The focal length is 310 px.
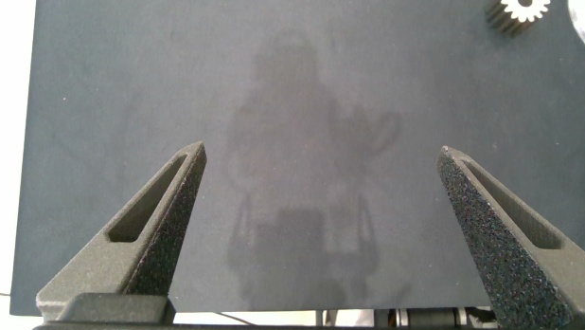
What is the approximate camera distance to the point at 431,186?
278 millimetres

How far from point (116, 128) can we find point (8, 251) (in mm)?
146

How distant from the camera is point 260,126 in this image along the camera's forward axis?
0.286m

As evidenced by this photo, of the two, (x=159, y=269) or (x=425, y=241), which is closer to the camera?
(x=159, y=269)

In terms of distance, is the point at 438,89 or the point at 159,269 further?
the point at 438,89

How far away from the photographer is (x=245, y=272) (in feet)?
0.891

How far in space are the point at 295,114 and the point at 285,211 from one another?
3.56 inches

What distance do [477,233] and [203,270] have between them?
0.768 ft

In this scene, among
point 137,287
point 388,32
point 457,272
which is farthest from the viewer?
point 388,32

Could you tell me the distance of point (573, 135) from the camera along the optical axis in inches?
11.10

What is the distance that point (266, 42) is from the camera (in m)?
0.295

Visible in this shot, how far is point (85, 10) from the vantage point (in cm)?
29.9

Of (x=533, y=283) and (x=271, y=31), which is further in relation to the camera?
(x=271, y=31)

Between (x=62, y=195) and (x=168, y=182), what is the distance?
0.811ft

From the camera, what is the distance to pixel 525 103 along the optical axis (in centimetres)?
28.6

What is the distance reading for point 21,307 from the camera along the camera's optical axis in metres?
0.269

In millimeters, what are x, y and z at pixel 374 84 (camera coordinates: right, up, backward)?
(78, 76, -289)

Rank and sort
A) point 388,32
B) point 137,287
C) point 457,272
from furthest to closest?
point 388,32 > point 457,272 > point 137,287

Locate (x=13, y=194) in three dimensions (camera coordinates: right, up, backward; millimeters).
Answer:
(-258, -28, -285)

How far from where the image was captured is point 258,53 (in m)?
0.294

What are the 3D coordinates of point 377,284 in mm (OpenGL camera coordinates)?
(75, -105, -270)

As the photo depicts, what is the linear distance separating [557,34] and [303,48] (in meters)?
0.248

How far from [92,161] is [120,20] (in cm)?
14.0
